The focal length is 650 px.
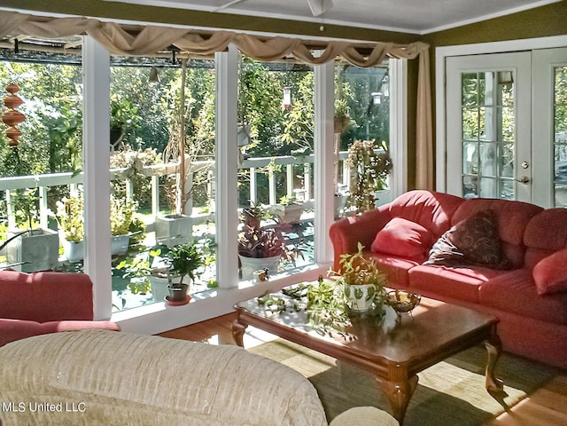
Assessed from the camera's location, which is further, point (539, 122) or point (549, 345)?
point (539, 122)

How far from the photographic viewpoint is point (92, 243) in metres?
4.33

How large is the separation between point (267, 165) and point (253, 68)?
2.61 ft

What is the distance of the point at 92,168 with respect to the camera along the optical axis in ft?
14.1

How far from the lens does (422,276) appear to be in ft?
15.1

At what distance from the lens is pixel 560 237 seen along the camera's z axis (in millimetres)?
4359

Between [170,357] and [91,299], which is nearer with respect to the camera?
[170,357]

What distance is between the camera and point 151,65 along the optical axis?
4.64 m

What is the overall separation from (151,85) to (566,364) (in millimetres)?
3274

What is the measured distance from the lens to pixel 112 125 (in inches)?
174

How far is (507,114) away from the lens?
5.66 m

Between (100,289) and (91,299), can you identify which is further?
(100,289)

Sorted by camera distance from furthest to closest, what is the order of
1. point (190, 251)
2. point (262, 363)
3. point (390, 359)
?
point (190, 251)
point (390, 359)
point (262, 363)

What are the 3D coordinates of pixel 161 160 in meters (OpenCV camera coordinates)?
(-0.89, -0.39, 4.79)

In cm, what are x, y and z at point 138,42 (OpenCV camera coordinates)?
(-94, -111, 425)

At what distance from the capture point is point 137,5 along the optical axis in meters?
4.38

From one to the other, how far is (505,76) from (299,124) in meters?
1.82

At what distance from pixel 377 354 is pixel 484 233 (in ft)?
6.39

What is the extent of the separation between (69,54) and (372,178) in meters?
3.01

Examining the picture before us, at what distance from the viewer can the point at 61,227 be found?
4273 mm

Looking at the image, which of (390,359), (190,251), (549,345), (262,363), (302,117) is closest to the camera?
(262,363)

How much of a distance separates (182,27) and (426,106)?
266 cm

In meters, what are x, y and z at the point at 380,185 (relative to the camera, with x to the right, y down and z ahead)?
(0.93, -0.26, 6.27)
